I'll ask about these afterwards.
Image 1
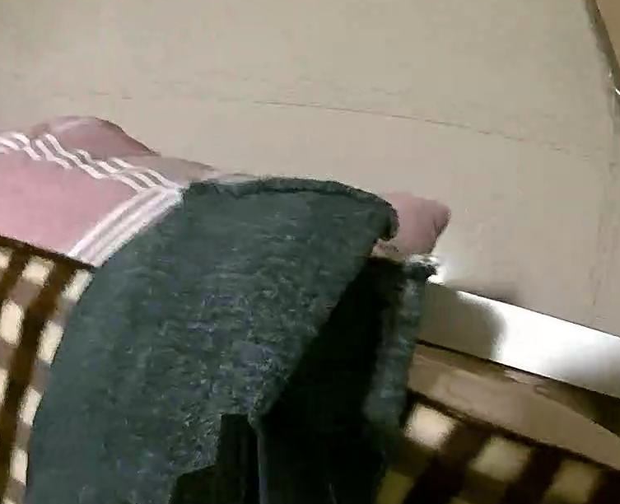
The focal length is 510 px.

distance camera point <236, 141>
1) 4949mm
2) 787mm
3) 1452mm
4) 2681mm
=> 2)
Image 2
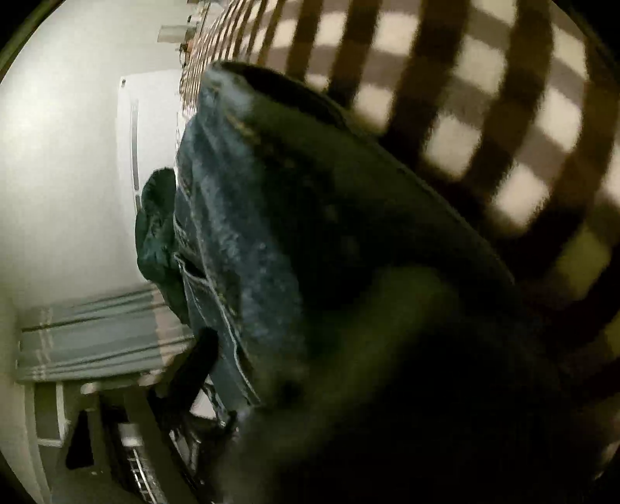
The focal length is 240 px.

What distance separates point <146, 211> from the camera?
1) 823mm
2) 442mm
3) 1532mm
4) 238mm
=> 3)
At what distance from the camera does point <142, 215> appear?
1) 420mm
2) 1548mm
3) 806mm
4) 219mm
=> 2)
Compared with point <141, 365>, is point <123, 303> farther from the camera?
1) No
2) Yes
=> 2)
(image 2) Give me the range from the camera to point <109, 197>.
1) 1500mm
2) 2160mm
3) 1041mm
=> 1)
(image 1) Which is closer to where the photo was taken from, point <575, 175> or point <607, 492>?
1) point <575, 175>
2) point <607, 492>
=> 2)
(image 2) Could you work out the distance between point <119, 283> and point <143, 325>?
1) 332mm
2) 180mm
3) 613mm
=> 3)
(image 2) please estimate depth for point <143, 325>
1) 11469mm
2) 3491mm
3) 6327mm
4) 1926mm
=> 4)
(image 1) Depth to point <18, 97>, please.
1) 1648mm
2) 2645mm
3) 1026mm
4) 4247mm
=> 3)
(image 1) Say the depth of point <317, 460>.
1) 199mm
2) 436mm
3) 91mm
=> 3)
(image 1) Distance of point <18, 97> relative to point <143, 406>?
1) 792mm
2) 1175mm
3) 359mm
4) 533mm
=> 2)
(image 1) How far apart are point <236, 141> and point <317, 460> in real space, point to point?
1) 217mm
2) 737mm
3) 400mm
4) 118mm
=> 2)
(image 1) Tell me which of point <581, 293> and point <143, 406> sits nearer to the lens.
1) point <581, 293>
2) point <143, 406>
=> 2)
